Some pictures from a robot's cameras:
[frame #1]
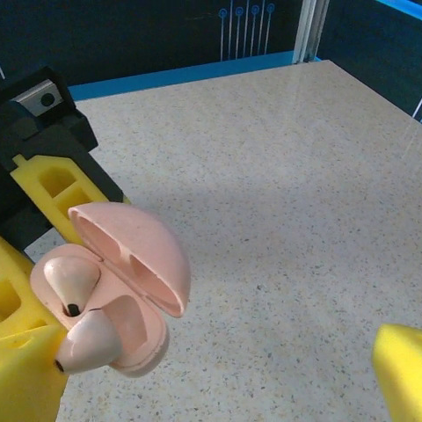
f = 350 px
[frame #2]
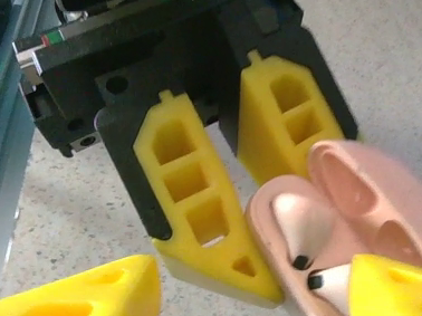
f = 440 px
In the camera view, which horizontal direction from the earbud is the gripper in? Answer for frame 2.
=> left
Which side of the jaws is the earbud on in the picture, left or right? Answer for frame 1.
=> left
